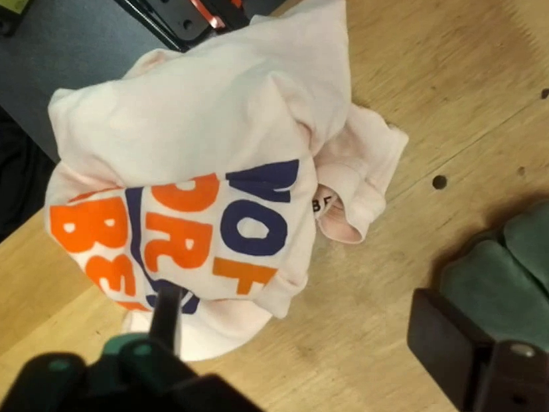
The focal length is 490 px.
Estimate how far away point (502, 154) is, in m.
0.311
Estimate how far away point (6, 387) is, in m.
0.402
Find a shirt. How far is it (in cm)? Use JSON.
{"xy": [192, 133], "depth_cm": 23.8}
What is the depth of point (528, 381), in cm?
10.0
